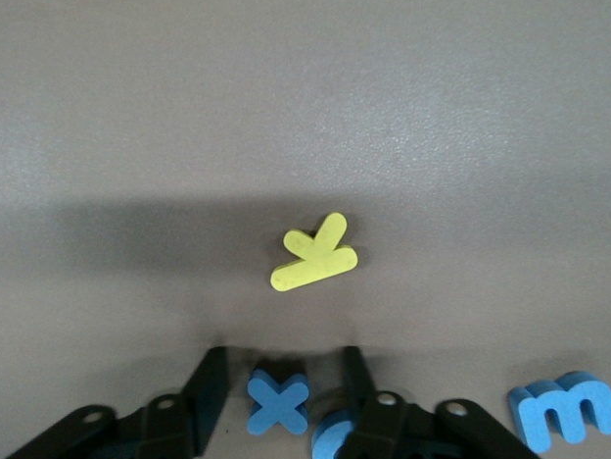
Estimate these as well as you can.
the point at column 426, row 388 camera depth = 15.2 cm.
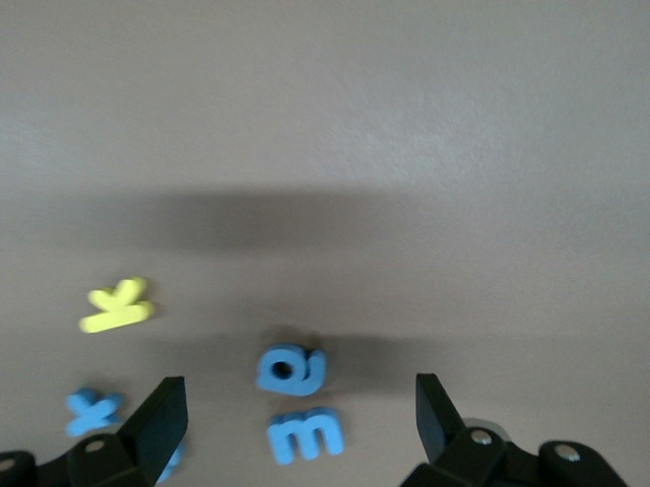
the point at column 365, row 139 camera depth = 18.5 cm.
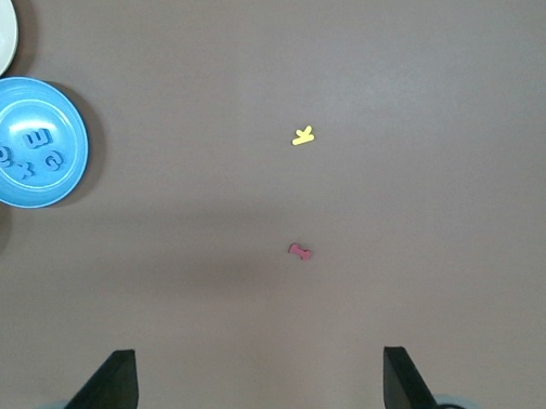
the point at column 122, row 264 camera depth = 69.6 cm.
